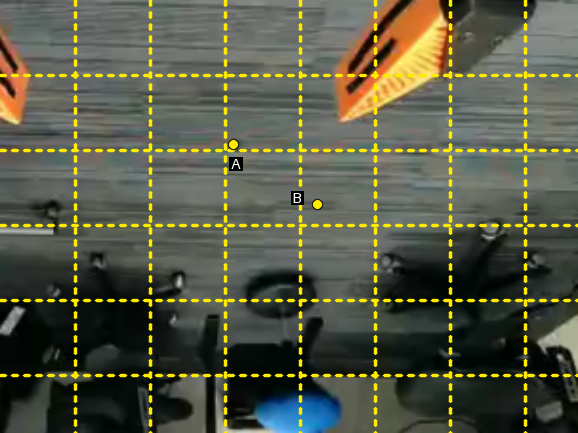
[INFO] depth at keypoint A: 129 cm
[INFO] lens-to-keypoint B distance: 157 cm
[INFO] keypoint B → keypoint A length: 43 cm
